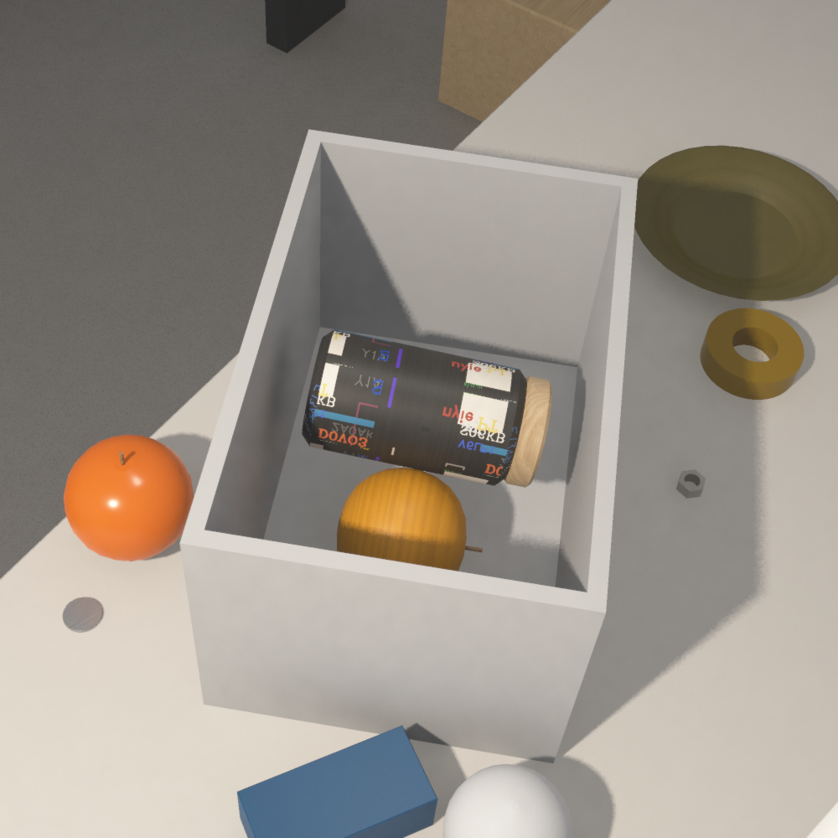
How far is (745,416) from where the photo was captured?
2.978ft

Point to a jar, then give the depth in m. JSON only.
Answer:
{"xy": [426, 410], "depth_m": 0.743}

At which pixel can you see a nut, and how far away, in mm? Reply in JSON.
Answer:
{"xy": [693, 478], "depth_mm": 868}

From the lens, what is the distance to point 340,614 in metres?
0.650

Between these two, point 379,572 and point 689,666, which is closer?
point 379,572

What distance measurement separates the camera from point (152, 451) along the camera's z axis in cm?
77.9

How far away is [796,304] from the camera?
3.201ft

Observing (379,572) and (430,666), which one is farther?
(430,666)

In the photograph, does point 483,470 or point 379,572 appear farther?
point 483,470

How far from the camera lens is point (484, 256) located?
2.794 feet

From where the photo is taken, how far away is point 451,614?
2.079ft

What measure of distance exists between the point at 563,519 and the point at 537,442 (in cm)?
9.9

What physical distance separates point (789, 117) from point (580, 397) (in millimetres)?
405

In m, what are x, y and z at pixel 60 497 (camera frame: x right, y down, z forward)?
(-0.487, 0.107, 1.809)

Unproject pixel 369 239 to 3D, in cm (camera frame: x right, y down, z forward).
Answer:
(-3.2, -11.6, 85.5)

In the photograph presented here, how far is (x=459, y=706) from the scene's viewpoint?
0.708 metres

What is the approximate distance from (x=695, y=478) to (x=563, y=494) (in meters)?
0.088

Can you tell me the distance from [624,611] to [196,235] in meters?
1.464

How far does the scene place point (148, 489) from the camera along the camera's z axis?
2.504ft
